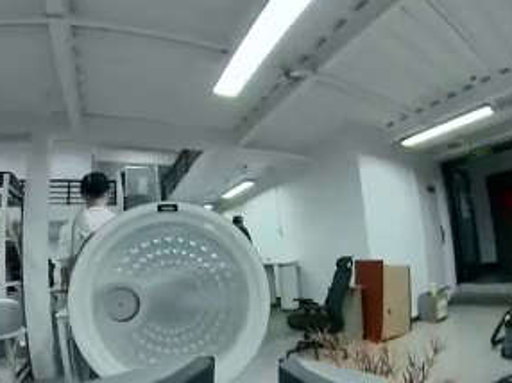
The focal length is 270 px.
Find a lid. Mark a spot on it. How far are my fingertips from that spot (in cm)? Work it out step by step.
Where the fingertips would meet: at (228, 357), depth ≈ 10.7 cm
Lid: at (165, 294), depth ≈ 35.0 cm
Ahead = object depth − fingertip depth = 35.0 − 10.7 = 24.3 cm
Right of the fingertips ≈ -10.0 cm
Down from the fingertips ≈ 3.3 cm
Total distance = √(ahead² + right² + down²) = √(24.3² + (-10.0)² + 3.3²) = 26.5 cm
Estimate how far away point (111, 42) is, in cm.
176.2
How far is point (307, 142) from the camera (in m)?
3.91
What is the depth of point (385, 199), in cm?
332.3
